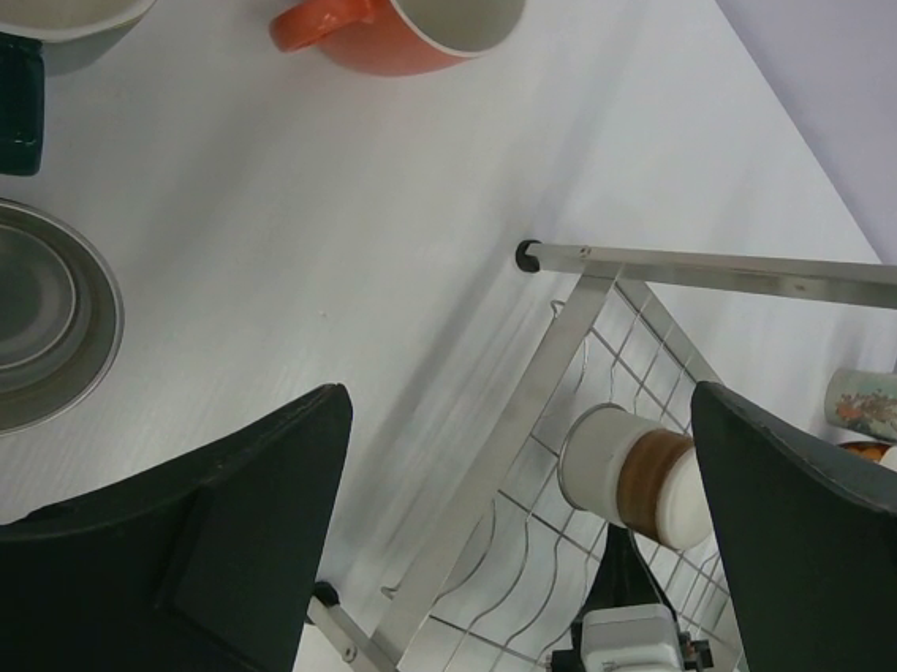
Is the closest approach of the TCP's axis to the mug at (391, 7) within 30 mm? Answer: No
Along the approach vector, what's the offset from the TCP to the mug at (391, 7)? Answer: 17.4 cm
